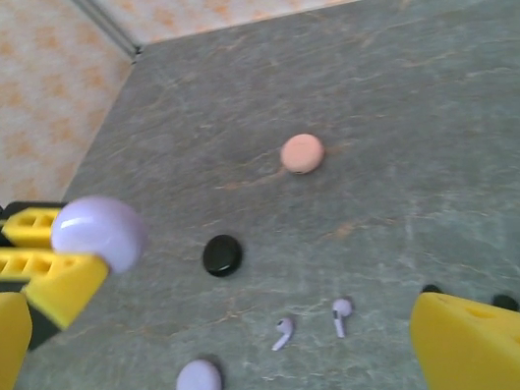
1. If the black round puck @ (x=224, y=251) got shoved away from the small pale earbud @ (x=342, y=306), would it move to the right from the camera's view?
no
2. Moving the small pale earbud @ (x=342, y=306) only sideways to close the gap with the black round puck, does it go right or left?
left
